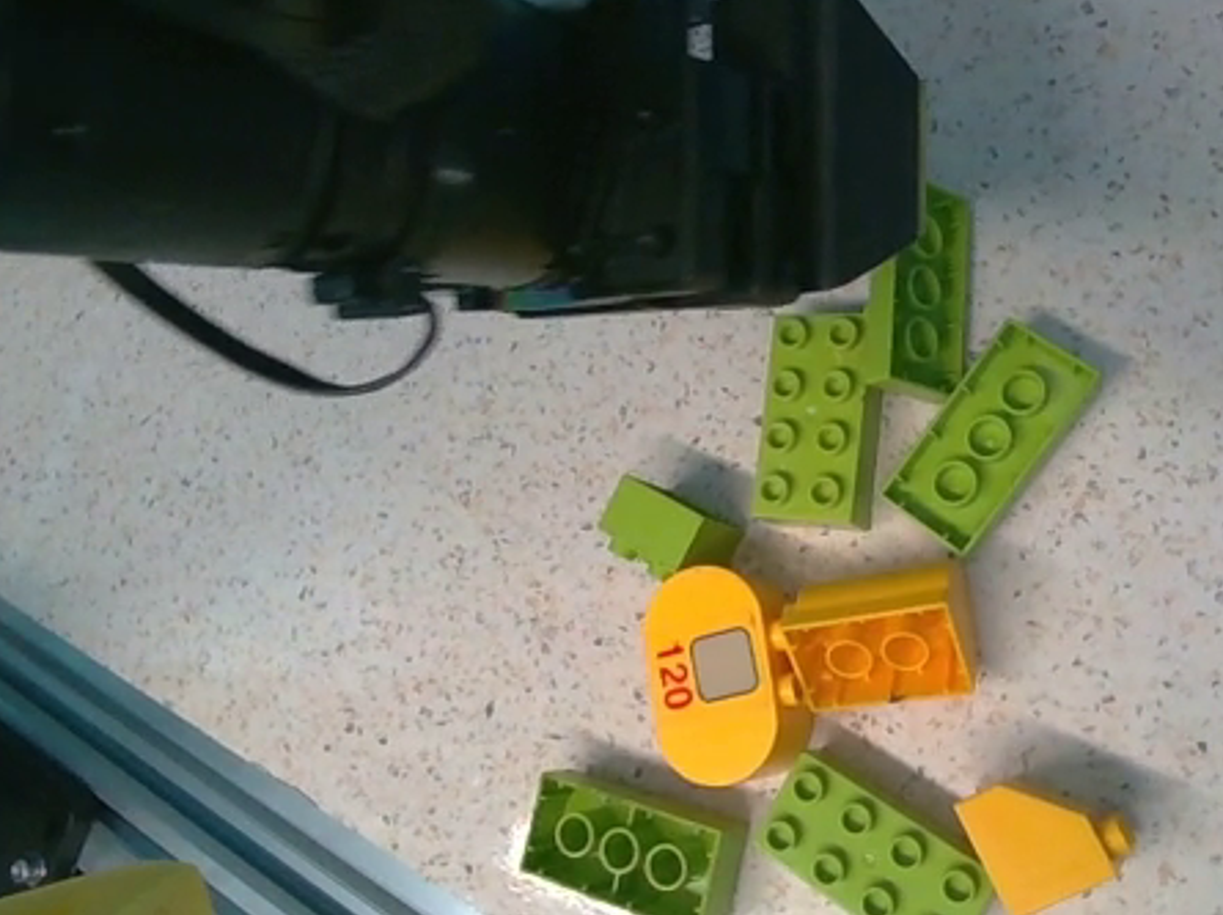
<question>Which of the lime green brick at pixel (916, 311) or the wider green brick at pixel (655, 858) does not have the other one to its left, from the camera's view?</question>
<answer>the wider green brick</answer>
<question>Suppose the image were accidentally flipped horizontally. Would the wider green brick at pixel (655, 858) then show up to the right or left of the lime green brick at pixel (916, 311)?</question>
<answer>right</answer>
